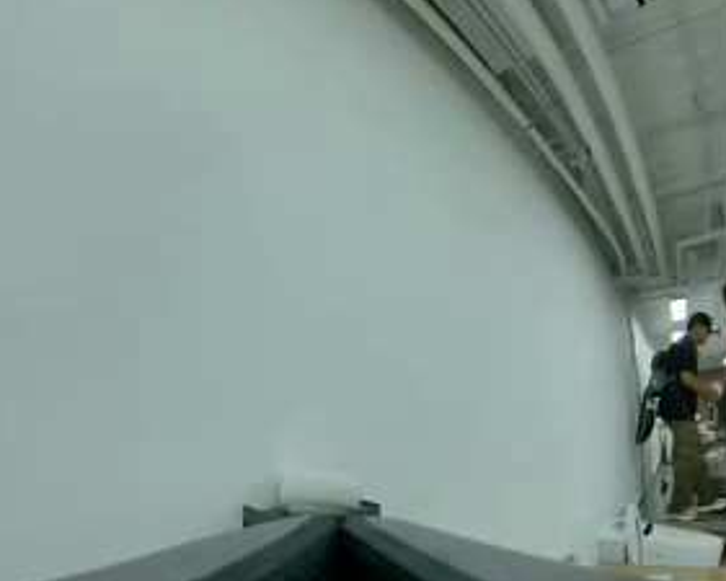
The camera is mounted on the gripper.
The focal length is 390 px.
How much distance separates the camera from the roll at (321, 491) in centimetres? Approx. 49.0 centimetres
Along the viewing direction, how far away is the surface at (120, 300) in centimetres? Approx. 39.4 centimetres
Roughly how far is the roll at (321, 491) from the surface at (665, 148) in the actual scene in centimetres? Approx. 300.1 centimetres
